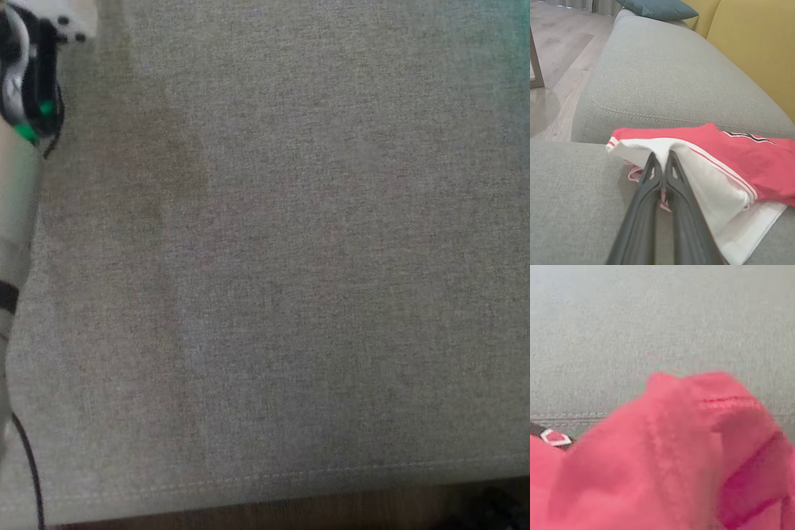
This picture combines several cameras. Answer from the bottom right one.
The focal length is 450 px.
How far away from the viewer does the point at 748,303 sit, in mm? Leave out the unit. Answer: 516
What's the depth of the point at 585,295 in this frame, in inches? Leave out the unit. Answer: 22.5
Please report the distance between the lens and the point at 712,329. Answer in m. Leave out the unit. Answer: 0.457
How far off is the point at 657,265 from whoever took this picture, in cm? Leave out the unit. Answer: 66.8
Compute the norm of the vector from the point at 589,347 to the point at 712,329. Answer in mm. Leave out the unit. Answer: 119
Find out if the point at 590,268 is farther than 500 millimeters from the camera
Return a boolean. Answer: True
